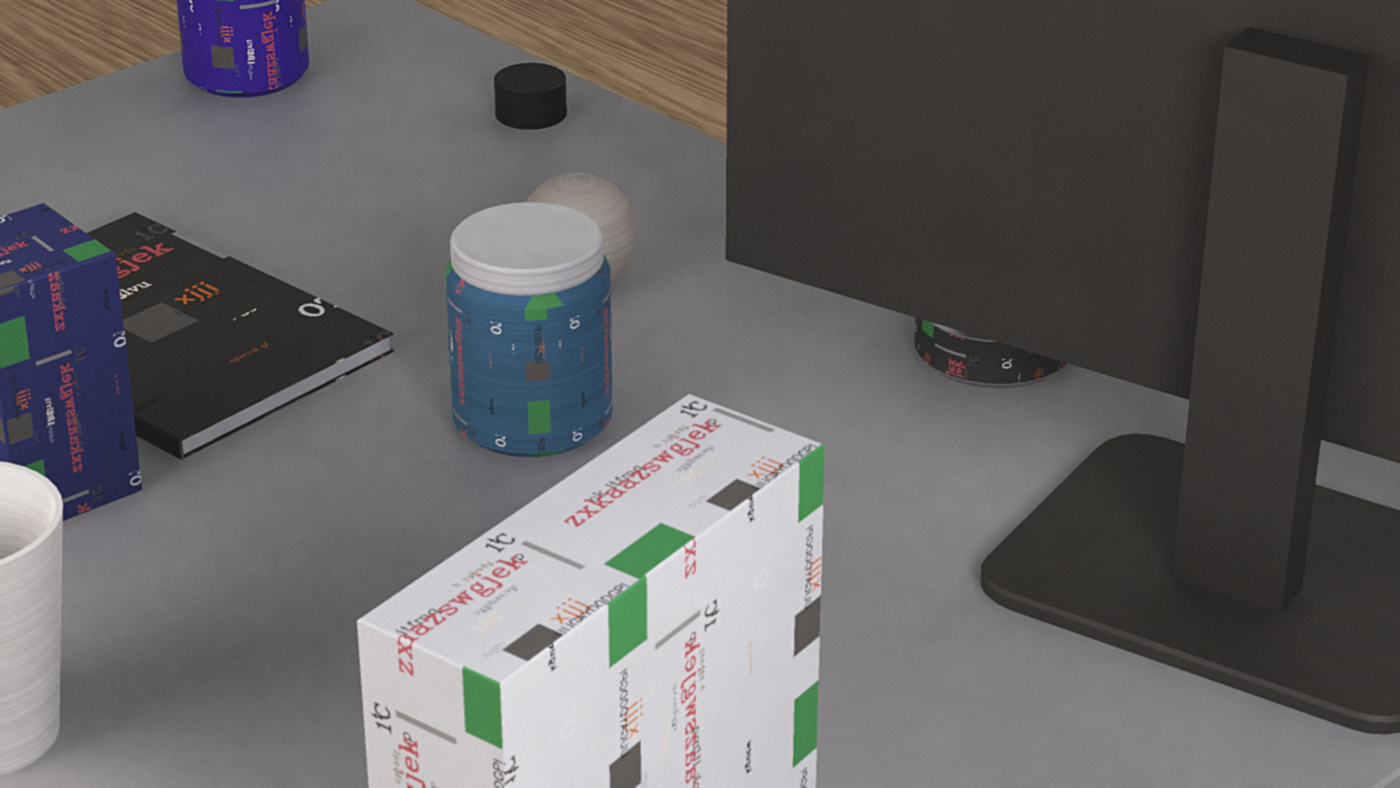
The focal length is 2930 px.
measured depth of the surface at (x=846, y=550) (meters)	1.41
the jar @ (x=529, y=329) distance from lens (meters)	1.44
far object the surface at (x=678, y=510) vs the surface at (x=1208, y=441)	surface at (x=1208, y=441)
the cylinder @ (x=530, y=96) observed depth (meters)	1.81
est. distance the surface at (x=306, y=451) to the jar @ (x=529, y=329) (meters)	0.14
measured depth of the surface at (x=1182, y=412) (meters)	1.52
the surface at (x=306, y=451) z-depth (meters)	1.49
